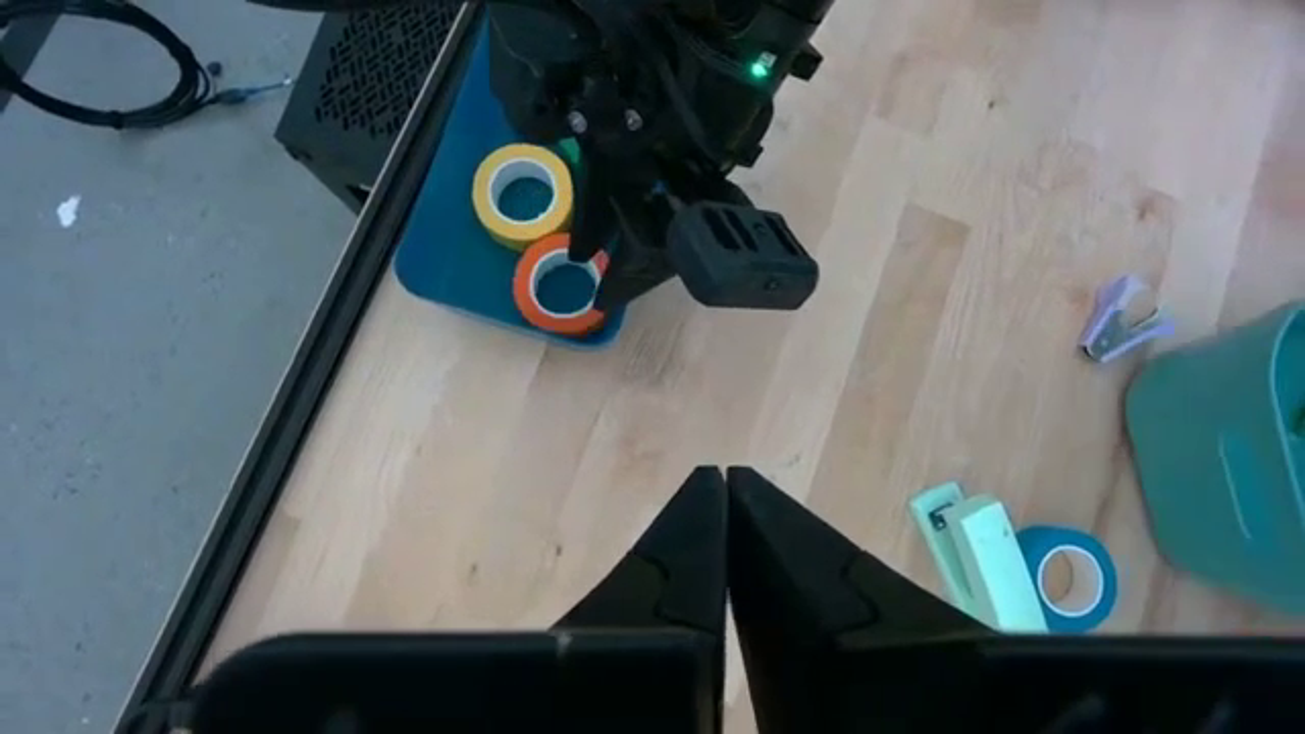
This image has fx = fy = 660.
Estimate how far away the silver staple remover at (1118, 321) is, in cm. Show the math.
Actual size ≈ 4.7 cm
Opposite edges: (1103, 287), (1132, 350)
Size in pixels = √((1132 - 1103)² + (350 - 287)²) = 69 px
Depth = focal length × actual size / size in pixels = 660 × 4.7 / 69 = 45.0 cm
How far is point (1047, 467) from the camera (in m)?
0.433
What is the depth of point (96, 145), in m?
1.237
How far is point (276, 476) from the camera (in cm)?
38.4
